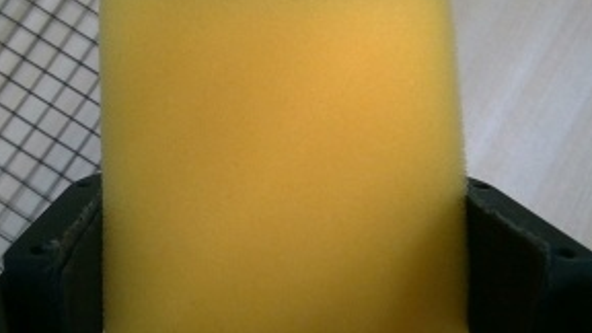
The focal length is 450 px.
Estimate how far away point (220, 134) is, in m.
0.079
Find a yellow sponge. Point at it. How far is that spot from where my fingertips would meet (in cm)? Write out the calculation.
Where the fingertips would meet: pixel (274, 198), depth ~ 11.4 cm
Yellow sponge: pixel (286, 255), depth ~ 7.8 cm
Ahead = object depth - fingertip depth = 7.8 - 11.4 = -3.6 cm
Right of the fingertips ~ -0.1 cm
Down from the fingertips ~ 0.8 cm
Total distance = sqrt(ahead**2 + right**2 + down**2) = sqrt((-3.6)**2 + (-0.1)**2 + 0.8**2) = 3.7 cm
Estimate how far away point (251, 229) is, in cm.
7.8
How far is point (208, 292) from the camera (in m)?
0.078
